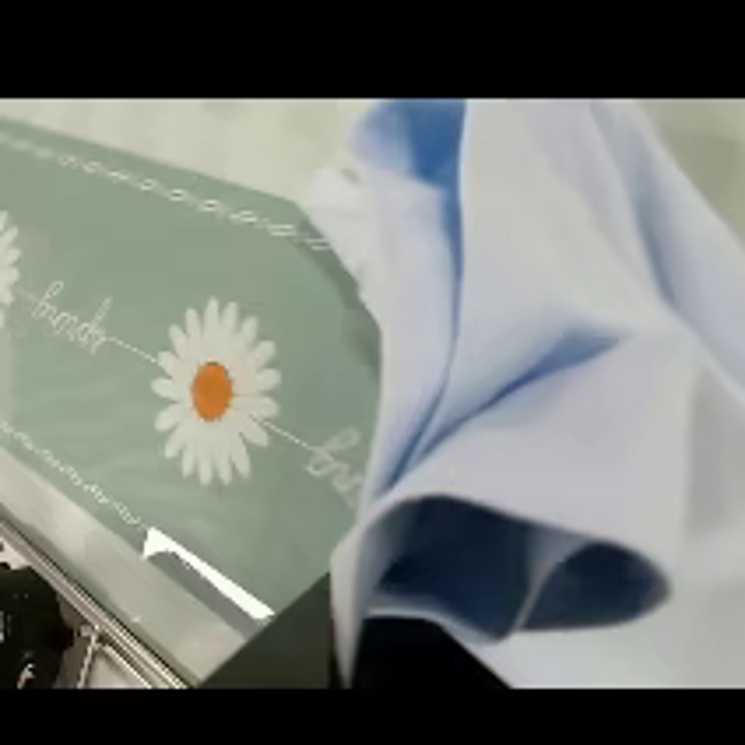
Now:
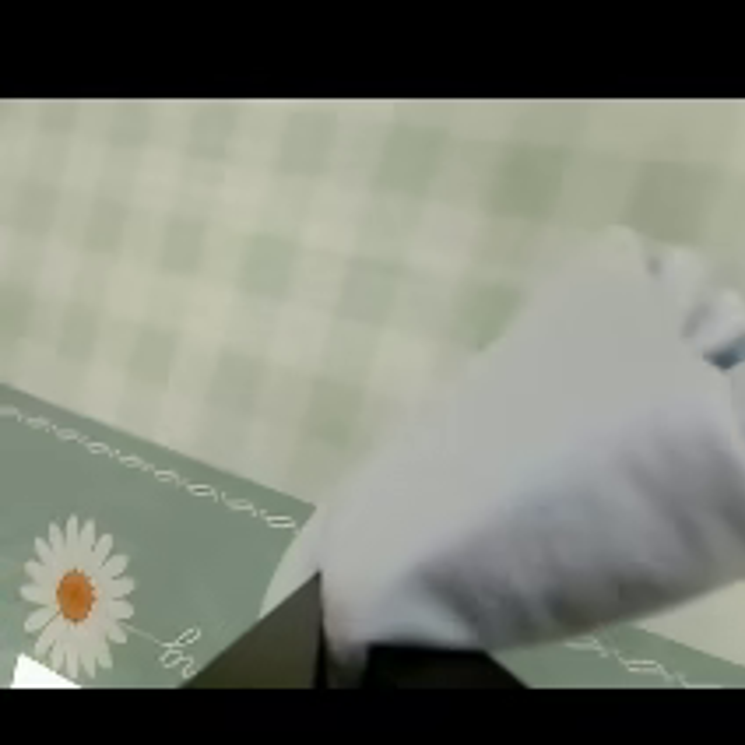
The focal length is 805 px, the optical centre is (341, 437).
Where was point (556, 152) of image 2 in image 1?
out of view
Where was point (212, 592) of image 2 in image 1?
[372, 382]
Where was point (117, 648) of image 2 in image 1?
[257, 451]
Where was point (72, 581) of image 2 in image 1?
[207, 375]
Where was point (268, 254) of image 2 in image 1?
out of view
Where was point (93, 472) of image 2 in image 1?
[239, 247]
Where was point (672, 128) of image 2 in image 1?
out of view
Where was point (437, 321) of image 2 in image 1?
out of view
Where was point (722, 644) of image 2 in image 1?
out of view
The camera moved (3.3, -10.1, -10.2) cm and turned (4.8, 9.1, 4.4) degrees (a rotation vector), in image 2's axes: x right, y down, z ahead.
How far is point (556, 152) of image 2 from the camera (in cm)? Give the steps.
Match in image 1: out of view, so can't triangulate
Estimated depth ≈ 45.0 cm
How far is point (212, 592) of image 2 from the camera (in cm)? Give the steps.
Match in image 1: (372, 382)
Lens distortion: small
Corrected for the turn = (372, 382) rotated by (-4.8, -9.1, -4.4) degrees = (242, 452)
Parallax in y = 452 − 592 = -140 px
Pixels from centre = 452 − 437 = 15 px
Depth = (focal length × move down − pixels from centre × move ahead) / parallax = (805 × (-10.1) − 15 × (-10.2)) / (-140) = (-8130.5 − (-153)) / (-140) = -7977.5 / (-140) = 57.0 cm
